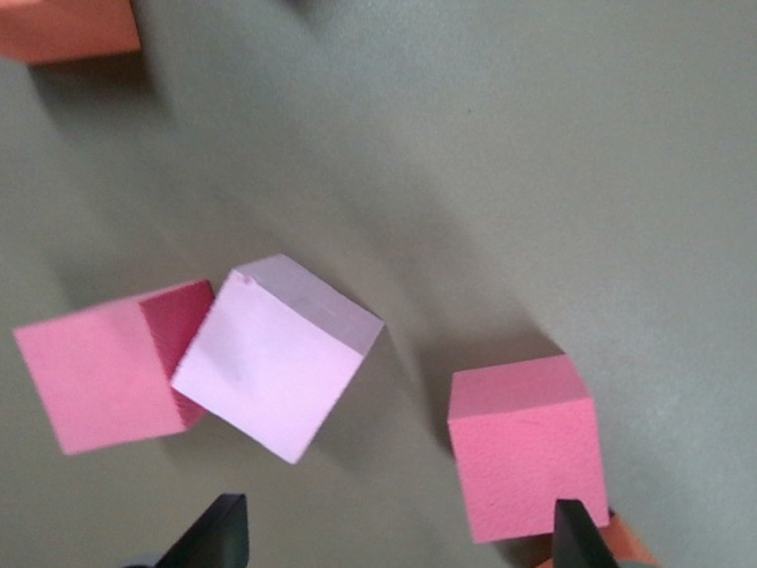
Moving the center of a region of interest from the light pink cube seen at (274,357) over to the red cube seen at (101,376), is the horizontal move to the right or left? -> Left.
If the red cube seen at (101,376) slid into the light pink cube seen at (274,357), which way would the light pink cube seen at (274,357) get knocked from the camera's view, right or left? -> Right.
